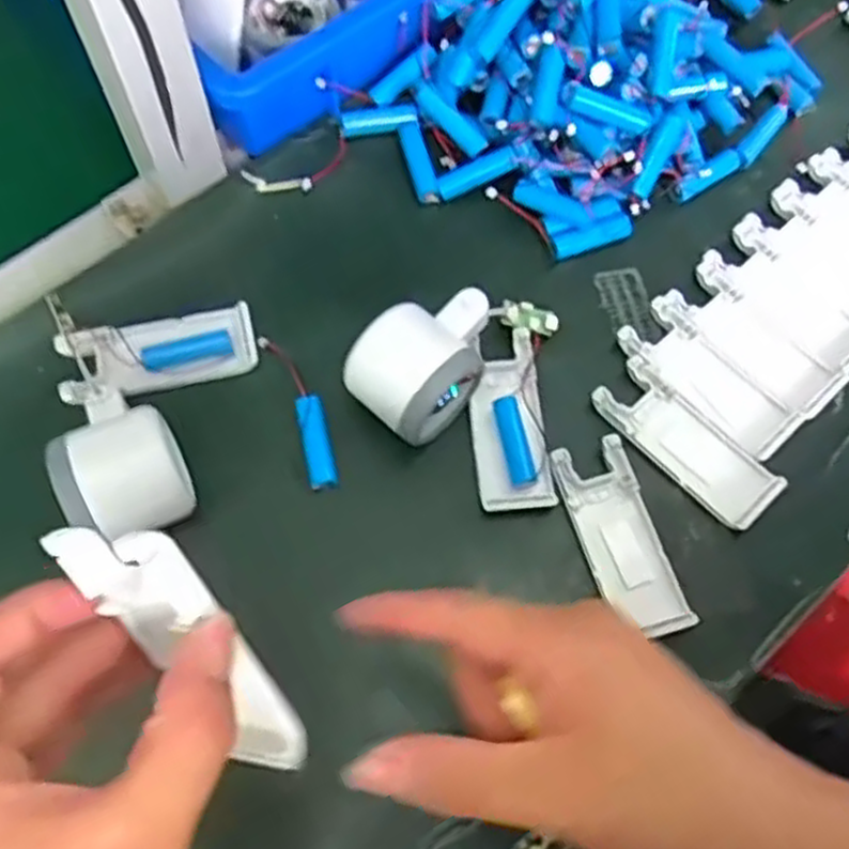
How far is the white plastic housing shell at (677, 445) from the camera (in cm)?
44.4
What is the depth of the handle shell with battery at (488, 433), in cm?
44.4
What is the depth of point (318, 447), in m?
0.432
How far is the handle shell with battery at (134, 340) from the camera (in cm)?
44.6
